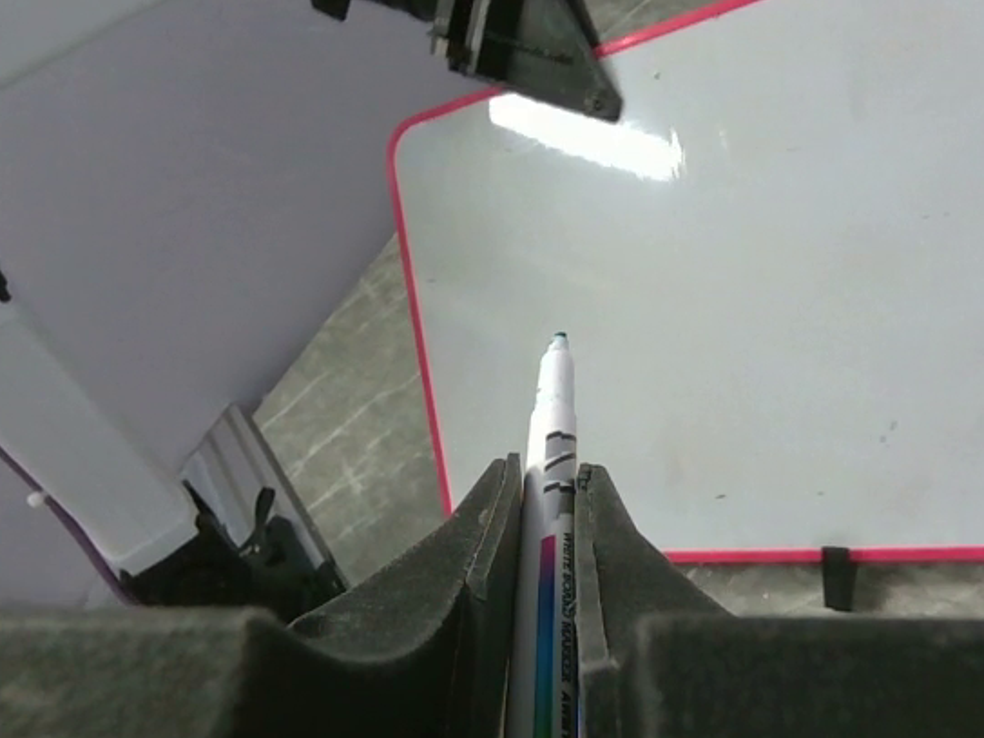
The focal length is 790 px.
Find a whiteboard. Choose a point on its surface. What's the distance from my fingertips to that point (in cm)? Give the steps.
Where the fingertips would meet: at (550, 480), depth ~ 14.9 cm
Whiteboard: at (778, 240), depth ~ 38.4 cm
Ahead = object depth - fingertip depth = 38.4 - 14.9 = 23.5 cm
Right of the fingertips ~ 10.2 cm
Down from the fingertips ~ -8.7 cm
Distance = sqrt(ahead**2 + right**2 + down**2) = sqrt(23.5**2 + 10.2**2 + (-8.7)**2) = 27.1 cm
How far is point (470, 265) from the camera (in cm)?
49.9
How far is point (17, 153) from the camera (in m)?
0.623
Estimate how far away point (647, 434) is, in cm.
44.2
